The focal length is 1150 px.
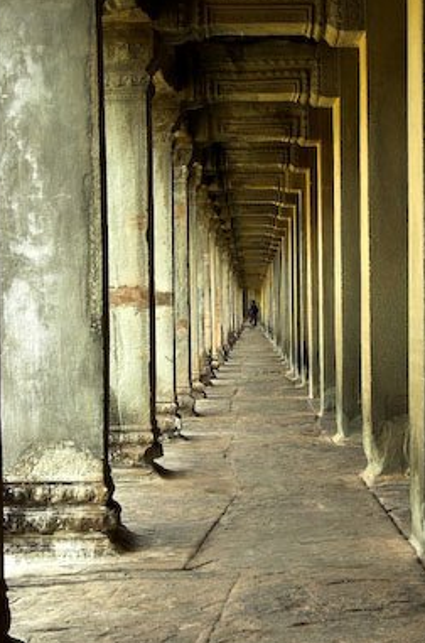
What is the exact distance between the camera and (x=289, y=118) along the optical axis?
16546mm

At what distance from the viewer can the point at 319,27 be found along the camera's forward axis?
34.2ft

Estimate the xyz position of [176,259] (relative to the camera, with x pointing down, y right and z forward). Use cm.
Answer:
(-88, -51, 1618)

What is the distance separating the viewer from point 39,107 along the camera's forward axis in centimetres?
724

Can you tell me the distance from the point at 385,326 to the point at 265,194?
17.8 meters

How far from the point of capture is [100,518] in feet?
23.2

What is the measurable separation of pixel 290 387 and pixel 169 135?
9.33 meters

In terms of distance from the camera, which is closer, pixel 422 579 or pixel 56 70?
pixel 422 579

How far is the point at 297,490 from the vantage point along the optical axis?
369 inches

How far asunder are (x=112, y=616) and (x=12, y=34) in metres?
3.77

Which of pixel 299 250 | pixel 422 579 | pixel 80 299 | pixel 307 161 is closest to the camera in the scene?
pixel 422 579

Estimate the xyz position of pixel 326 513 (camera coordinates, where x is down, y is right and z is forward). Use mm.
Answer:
(1374, 814, 8217)

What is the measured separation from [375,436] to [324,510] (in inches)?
59.7

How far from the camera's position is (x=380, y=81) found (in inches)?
384

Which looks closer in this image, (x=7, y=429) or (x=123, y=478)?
(x=7, y=429)

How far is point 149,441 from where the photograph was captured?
10376 mm

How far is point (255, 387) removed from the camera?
72.8 feet

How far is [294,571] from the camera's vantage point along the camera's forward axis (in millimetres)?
6348

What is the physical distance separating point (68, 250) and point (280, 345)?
30.1 m

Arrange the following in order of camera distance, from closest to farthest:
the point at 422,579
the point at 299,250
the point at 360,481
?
the point at 422,579
the point at 360,481
the point at 299,250

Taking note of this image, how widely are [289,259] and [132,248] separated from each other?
20.5 meters

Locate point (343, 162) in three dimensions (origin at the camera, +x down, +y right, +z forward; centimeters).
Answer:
(-168, 138, 1213)
